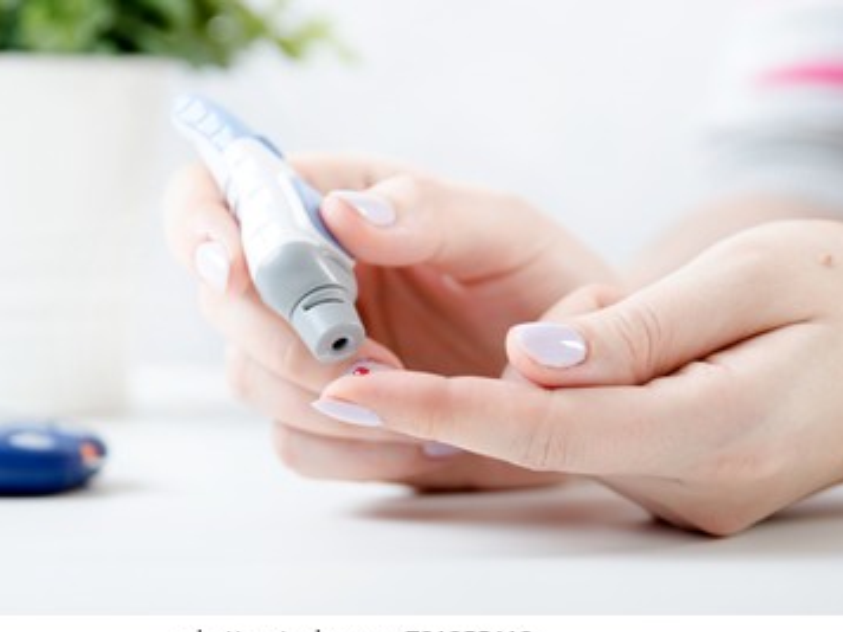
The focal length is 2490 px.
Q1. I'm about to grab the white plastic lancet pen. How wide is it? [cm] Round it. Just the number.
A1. 2

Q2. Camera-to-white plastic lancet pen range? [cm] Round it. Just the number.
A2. 57

